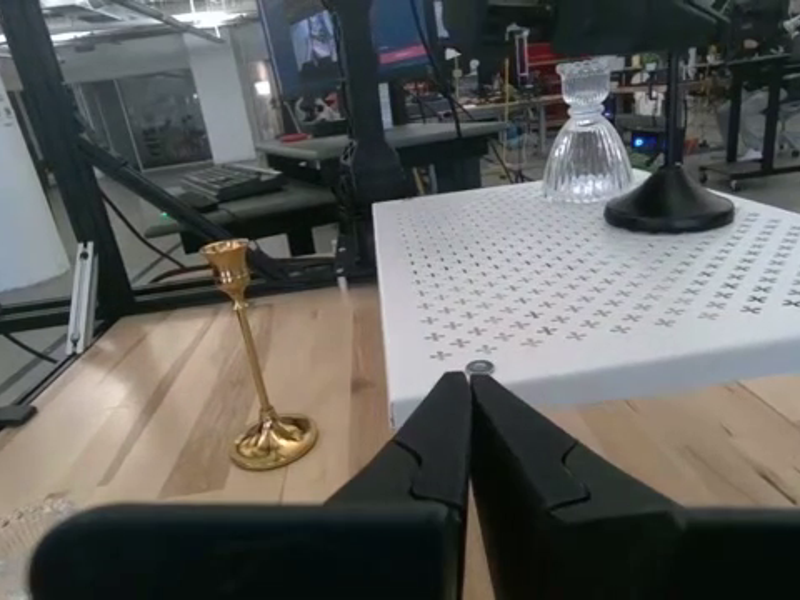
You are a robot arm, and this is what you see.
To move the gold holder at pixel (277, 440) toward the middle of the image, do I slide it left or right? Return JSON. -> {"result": "right"}
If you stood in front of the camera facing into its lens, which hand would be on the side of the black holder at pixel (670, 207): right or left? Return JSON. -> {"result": "left"}
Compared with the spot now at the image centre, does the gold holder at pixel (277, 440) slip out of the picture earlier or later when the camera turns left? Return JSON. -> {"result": "later"}
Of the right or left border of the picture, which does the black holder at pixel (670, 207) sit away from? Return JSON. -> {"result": "left"}
